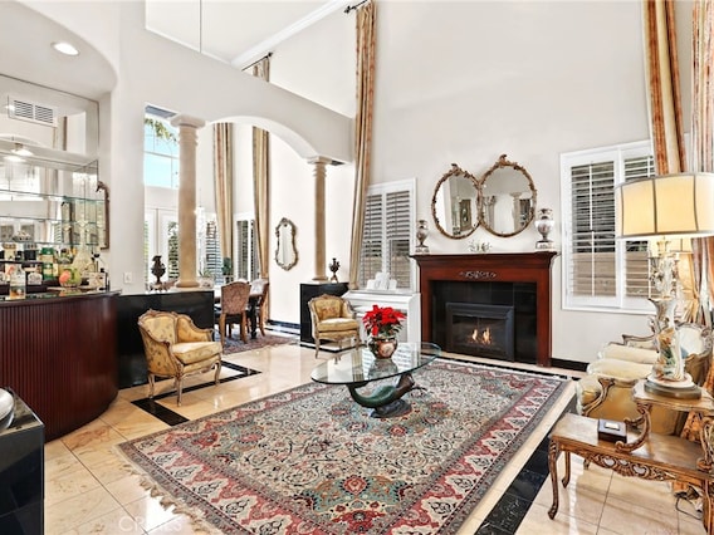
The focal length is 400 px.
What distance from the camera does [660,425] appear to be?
8.05ft

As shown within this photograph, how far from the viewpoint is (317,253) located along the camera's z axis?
6985 mm

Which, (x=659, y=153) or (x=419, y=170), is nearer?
(x=659, y=153)

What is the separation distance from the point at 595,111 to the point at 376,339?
3.78 metres

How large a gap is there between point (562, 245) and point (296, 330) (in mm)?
5008

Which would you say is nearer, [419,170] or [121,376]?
[121,376]

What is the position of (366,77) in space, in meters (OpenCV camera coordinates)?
(0.17, -3.21, 6.76)

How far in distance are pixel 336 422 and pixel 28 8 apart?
13.0 feet

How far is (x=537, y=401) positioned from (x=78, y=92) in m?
5.60

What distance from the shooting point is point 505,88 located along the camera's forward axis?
5.32 metres

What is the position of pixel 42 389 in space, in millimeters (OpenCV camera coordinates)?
(-2303, 899, 3033)

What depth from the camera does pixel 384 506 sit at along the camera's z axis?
2.15 metres

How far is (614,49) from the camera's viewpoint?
4.49m

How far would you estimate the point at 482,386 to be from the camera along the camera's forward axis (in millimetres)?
4128

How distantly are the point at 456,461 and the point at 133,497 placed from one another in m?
1.94

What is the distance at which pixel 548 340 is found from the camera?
4.92 m

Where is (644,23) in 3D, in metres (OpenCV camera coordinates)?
(3.10, -2.64, 4.21)

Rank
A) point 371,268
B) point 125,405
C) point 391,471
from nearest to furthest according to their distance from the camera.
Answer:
point 391,471 → point 125,405 → point 371,268

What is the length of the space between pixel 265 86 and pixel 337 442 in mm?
4985

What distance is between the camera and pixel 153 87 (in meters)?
4.60

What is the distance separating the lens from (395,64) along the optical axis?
6.52m

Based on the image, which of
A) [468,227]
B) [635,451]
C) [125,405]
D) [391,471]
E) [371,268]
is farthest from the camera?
[371,268]

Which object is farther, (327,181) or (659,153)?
(327,181)
